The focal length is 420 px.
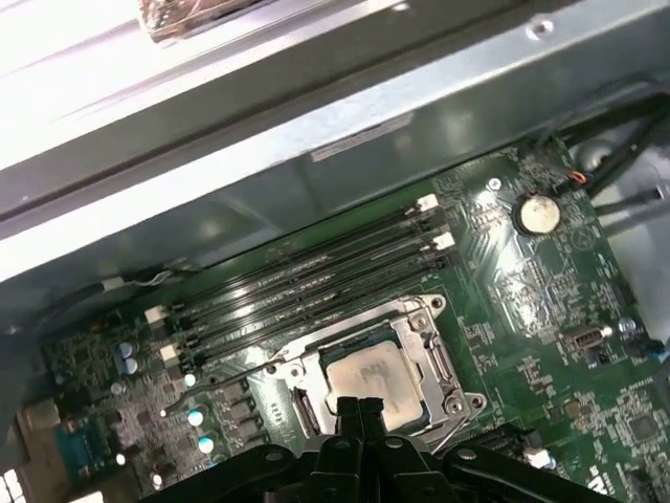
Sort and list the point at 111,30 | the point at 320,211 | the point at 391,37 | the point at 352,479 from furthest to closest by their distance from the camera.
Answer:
the point at 111,30
the point at 320,211
the point at 352,479
the point at 391,37

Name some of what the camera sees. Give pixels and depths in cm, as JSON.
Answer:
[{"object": "cpu", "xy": [366, 375], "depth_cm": 21.1}, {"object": "lever", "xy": [217, 385], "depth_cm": 22.0}]

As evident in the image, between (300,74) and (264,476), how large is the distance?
0.304ft

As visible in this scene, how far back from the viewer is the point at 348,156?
0.423ft

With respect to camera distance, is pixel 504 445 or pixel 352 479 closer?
pixel 352 479

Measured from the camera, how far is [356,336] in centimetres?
21.7

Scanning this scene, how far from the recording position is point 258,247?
0.729 ft

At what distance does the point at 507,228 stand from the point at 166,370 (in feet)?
0.619

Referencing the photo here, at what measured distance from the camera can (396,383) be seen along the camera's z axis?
0.210 meters

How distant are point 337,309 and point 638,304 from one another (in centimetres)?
16.6

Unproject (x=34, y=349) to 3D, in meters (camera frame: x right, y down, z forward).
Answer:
(-0.135, 0.042, 0.186)

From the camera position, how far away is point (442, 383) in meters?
0.213

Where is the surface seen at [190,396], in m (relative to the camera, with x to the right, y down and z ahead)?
(-0.076, 0.075, 0.221)

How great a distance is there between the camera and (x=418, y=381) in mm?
211

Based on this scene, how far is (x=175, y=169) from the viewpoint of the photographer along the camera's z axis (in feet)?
0.243

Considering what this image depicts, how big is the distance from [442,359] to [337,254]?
0.076m

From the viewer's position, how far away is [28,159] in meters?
0.074

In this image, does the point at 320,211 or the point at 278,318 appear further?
the point at 278,318
